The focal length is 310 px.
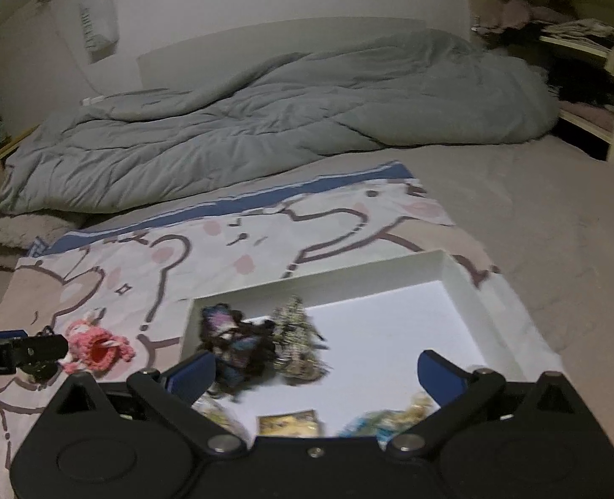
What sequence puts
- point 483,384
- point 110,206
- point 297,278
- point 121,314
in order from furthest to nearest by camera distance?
point 110,206, point 121,314, point 297,278, point 483,384

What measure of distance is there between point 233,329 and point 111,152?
2.442 ft

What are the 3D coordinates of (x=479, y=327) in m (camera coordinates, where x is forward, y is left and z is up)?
(0.286, -0.181, -0.079)

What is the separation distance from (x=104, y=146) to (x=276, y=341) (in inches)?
32.88

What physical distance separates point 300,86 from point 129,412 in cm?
99.4

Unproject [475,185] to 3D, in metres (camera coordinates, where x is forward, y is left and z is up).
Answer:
(0.589, -0.353, 0.142)

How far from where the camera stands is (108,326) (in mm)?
400

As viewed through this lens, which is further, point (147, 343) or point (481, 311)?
point (147, 343)

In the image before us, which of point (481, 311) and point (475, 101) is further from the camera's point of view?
point (475, 101)

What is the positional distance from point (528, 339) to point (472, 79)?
34.34 inches

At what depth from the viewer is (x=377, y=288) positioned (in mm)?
377

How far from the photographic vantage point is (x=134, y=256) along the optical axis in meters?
0.521

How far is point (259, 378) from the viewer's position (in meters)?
0.308

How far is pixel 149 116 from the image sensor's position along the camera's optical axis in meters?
0.874

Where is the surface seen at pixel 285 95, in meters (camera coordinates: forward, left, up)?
(0.850, 0.067, 0.457)

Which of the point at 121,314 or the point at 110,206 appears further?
the point at 110,206

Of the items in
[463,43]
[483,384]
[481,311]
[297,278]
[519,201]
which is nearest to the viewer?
[483,384]

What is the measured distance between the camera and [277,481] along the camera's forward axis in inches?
1.68

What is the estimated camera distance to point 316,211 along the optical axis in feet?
1.776

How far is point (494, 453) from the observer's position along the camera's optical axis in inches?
1.62

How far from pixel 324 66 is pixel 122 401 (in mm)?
1059

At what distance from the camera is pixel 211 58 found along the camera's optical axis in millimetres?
1008

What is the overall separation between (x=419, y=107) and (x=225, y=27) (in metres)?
0.797
